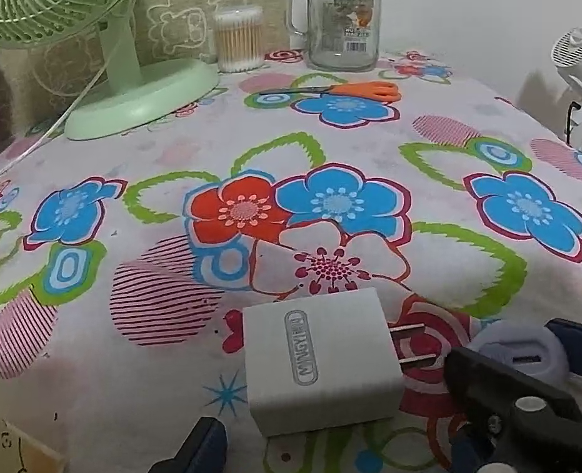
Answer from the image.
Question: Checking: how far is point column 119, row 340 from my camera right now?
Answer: The camera is 14.7 centimetres from point column 119, row 340.

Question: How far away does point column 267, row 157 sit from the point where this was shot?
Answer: I'd say 24.6 centimetres.

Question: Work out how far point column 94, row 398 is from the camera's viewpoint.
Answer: 12.7 centimetres.

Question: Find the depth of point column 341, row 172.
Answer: Its depth is about 22.5 centimetres.

